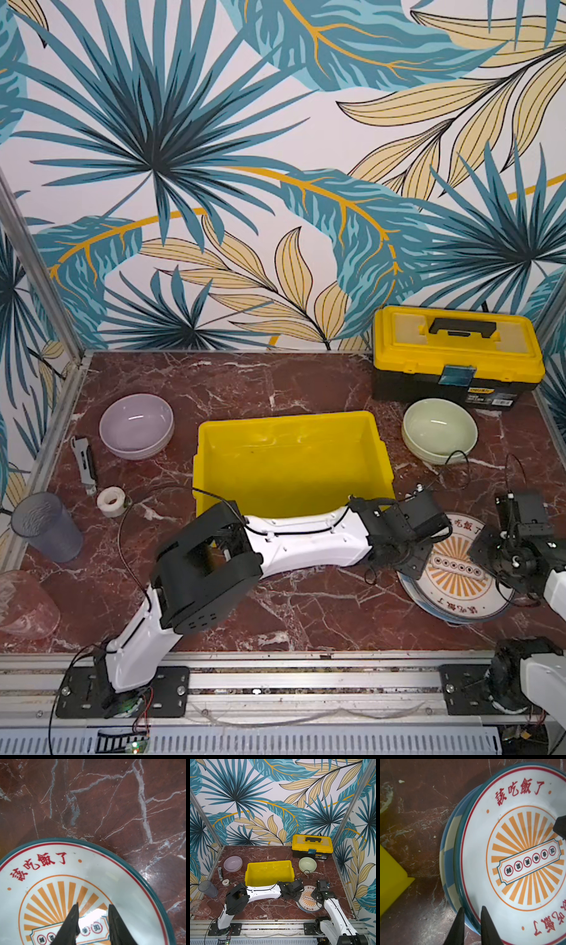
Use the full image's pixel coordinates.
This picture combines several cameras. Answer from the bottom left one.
How do I get my jaws over to the orange sunburst plate located at column 59, row 872? Need all three directions. [centimetres] Just the number. Use signs: + is right and up and forward.
Answer: -3.4, +1.8, +2.8
